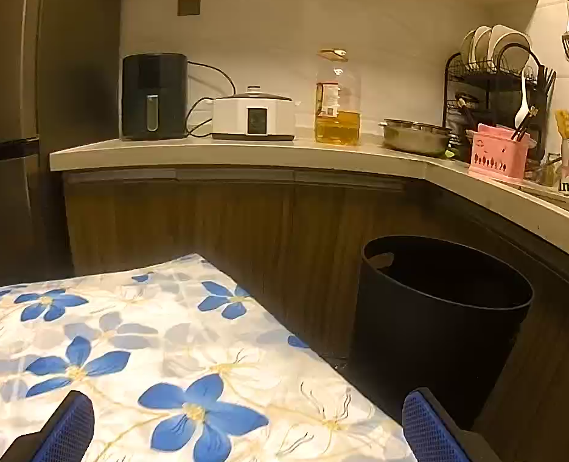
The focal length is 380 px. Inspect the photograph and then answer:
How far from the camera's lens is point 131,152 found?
856 mm

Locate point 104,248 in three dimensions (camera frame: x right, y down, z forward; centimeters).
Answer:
(-48.2, 3.5, 93.7)

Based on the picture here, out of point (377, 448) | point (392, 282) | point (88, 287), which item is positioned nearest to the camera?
point (377, 448)

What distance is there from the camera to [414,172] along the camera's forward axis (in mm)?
923

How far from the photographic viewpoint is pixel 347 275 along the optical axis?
1017 millimetres

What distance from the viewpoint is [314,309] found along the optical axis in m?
1.039

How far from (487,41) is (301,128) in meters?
0.792

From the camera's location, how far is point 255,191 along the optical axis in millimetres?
932

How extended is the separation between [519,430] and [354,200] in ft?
2.167

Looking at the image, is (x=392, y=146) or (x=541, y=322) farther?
(x=392, y=146)

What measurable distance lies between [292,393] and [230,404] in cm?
5.6

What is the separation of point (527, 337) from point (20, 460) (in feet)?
2.170

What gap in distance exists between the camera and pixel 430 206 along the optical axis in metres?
0.936

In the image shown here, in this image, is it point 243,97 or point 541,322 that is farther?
point 243,97

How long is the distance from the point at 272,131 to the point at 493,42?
0.836 meters

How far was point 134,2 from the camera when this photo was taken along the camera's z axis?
1.218 metres

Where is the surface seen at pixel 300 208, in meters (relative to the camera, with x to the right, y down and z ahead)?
(0.042, -0.057, 0.953)

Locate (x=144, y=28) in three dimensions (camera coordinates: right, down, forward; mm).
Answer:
(-514, -822, 1255)

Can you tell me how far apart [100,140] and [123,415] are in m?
1.163

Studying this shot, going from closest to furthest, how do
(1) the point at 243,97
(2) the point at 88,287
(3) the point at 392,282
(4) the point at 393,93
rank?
(3) the point at 392,282
(2) the point at 88,287
(1) the point at 243,97
(4) the point at 393,93

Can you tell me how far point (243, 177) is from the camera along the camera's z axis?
919 millimetres

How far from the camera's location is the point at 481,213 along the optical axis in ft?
2.295
